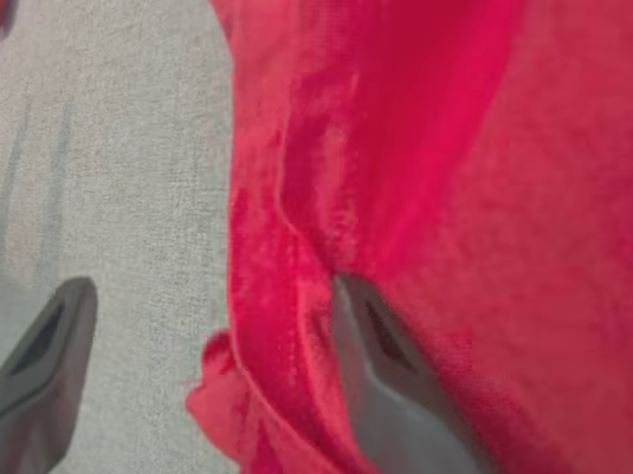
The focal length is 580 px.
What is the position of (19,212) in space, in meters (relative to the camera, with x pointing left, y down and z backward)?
(0.125, -0.011, -0.228)

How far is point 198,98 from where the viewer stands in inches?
6.15

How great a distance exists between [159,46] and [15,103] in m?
0.123

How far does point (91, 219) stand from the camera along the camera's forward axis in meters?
0.183

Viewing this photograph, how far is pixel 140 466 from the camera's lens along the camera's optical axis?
0.472 feet

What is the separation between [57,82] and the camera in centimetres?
22.7

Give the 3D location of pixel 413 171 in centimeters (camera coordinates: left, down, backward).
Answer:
(-1.7, -1.2, -10.9)

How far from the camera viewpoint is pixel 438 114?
4.27 inches

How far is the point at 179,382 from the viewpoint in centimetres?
14.0

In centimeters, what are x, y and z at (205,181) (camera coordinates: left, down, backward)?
(2.9, -1.4, -14.7)

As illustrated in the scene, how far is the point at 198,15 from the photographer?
0.542ft

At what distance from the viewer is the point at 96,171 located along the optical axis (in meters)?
0.189

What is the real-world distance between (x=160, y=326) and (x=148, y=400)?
0.064 feet

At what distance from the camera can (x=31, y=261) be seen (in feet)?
0.690

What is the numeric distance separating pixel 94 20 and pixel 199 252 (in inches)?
5.12
